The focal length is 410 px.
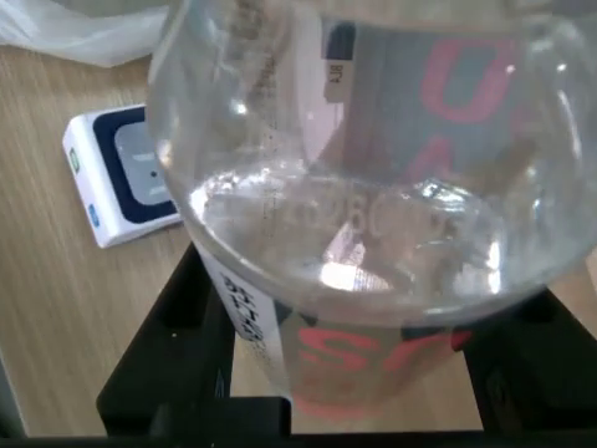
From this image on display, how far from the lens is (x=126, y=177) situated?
0.30 m

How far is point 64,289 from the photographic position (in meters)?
0.30

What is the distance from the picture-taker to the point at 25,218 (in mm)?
293

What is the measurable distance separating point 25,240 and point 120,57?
16.9 cm

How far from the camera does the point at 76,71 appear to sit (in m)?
0.33

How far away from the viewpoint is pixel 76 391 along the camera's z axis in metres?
0.29

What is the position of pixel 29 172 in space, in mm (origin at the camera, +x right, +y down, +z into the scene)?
(-199, -38, 299)

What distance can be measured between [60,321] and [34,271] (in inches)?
1.59

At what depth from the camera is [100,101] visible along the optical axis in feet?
1.09

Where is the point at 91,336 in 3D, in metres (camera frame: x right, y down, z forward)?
(-0.155, 0.084, 0.303)

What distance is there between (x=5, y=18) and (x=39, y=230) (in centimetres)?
15.3

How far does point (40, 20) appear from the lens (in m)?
0.29

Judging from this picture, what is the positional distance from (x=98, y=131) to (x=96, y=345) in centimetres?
15.8

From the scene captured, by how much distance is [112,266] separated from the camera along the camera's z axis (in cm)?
31.8

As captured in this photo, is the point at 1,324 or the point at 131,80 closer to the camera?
the point at 1,324

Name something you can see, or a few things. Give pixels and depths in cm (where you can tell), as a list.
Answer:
- water bottle [404,174]
- tabletop [18,286]: 28.5 cm
- scanner [128,174]
